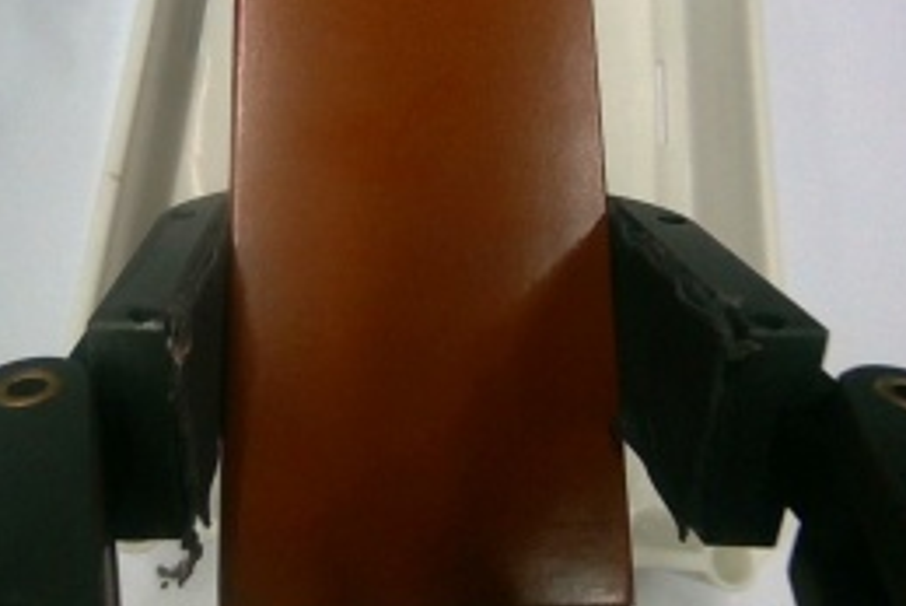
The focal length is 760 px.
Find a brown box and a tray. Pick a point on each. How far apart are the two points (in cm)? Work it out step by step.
Brown box: at (414, 236), depth ≈ 8.5 cm
Tray: at (694, 64), depth ≈ 28.3 cm
Offset across the image ≈ 13.7 cm
Depth offset = 28.3 - 8.5 = 19.8 cm
Distance = √(offset across the image² + depth offset²) = √(13.7² + 19.8²) = 24.1 cm
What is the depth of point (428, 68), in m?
0.089
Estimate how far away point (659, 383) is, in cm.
7.8
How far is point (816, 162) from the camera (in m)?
0.299
